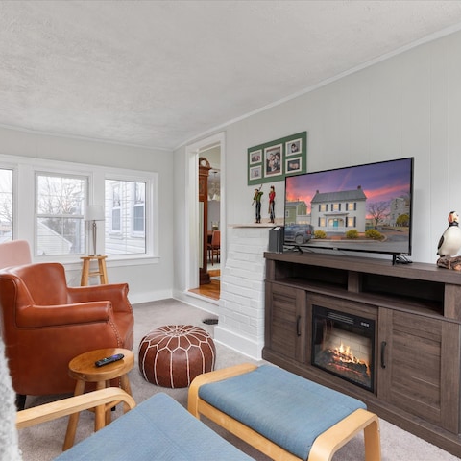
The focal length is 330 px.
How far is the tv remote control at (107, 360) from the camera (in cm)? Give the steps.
Edges: (94, 365), (124, 355)
Real size parallel to the image plane ~ 17.0 cm
Size in pixels = sqrt((124 - 94)**2 + (365 - 355)**2) = 32 px
Depth = focal length * real size / size in pixels = 330 * 17.0 / 32 = 175.3 cm
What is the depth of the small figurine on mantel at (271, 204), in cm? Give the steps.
Edges: (272, 185), (271, 223)
Real size parallel to the image plane ~ 38.7 cm
Size in pixels = sqrt((272 - 271)**2 + (223 - 185)**2) = 38 px
Depth = focal length * real size / size in pixels = 330 * 38.7 / 38 = 336.1 cm
